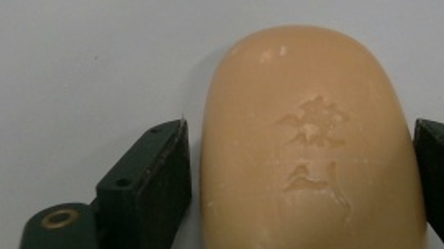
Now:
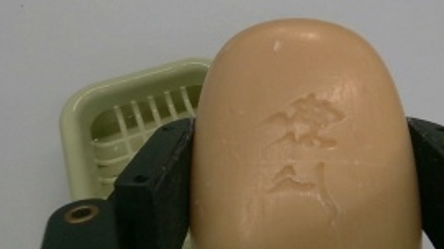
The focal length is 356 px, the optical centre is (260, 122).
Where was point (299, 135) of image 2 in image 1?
moved
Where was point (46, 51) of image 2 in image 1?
out of view
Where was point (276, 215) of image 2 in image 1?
moved
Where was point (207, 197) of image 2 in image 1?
moved
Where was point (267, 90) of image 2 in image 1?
moved
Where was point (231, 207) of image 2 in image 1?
moved
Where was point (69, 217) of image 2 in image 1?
on the gripper
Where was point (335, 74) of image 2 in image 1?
moved
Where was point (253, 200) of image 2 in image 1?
moved
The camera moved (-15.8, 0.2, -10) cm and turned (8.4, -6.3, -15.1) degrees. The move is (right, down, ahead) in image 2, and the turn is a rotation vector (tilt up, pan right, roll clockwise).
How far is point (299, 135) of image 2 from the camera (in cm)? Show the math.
Match in image 1: it moved, so can't triangulate
Depth ≈ 7.7 cm
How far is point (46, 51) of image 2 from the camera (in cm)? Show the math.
Match in image 1: out of view, so can't triangulate
Depth ≈ 21.8 cm
